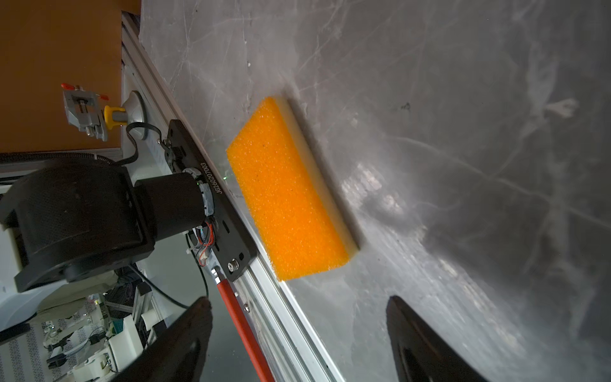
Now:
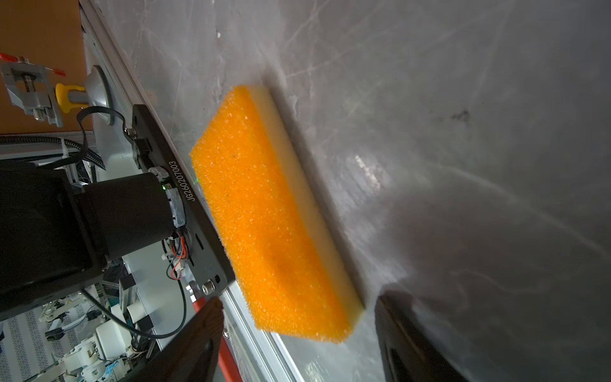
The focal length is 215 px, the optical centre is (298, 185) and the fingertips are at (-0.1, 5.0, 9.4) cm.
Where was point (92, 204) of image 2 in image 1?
[146, 193]
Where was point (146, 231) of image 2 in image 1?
[185, 217]
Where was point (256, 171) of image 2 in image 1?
[280, 153]
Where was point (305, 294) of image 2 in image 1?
[316, 236]
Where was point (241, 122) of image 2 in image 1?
[270, 120]
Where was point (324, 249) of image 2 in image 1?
[328, 204]
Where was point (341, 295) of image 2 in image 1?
[341, 236]
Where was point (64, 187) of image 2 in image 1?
[126, 180]
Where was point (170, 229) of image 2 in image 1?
[202, 217]
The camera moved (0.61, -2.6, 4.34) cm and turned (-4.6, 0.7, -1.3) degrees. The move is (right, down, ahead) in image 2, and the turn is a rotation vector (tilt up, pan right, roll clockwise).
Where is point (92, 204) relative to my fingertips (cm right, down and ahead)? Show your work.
Same point in image 1: (146, 193)
Lens distortion: small
Corrected for the turn = (146, 193) rotated by (4.6, -0.7, 1.3) degrees = (142, 172)
Shift in x = 142 − 92 = 50 px
Pixels from centre = 142 − 298 = -156 px
Depth = (focal length × move right − pixels from centre × move ahead) / shift = (215 × 0.61 − (-156) × 4.34) / 50 = (131.15 − (-677.04)) / 50 = 808.19 / 50 = 16.2 cm
Right of the camera = (x − centre x) × depth / focal length = (92 − 298) × 16.2 / 215 = -15.5 cm
Down from the camera = (y − centre y) × depth / focal length = (204 − 185) × 16.2 / 215 = 1.4 cm
From the fingertips = (right, down, depth) − fingertips = (-15.5, 1.4, 16.2) − (-0.1, 5.0, 9.4) = (-15.4, -3.6, 6.8) cm
Between the fingers? no
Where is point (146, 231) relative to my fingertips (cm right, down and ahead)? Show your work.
Same point in image 1: (185, 217)
Lens distortion: small
Corrected for the turn = (185, 217) rotated by (4.6, -0.7, 1.3) degrees = (182, 197)
Shift in x = 182 − 146 = 36 px
Pixels from centre = 182 − 298 = -116 px
Depth = (focal length × move right − pixels from centre × move ahead) / shift = (215 × 0.61 − (-116) × 4.34) / 36 = (131.15 − (-503.44)) / 36 = 634.59 / 36 = 17.6 cm
Right of the camera ≈ -12.4 cm
Down from the camera ≈ 3.5 cm
From the fingertips = (right, down, depth) − fingertips = (-12.4, 3.5, 17.6) − (-0.1, 5.0, 9.4) = (-12.3, -1.5, 8.2) cm
Between the fingers? no
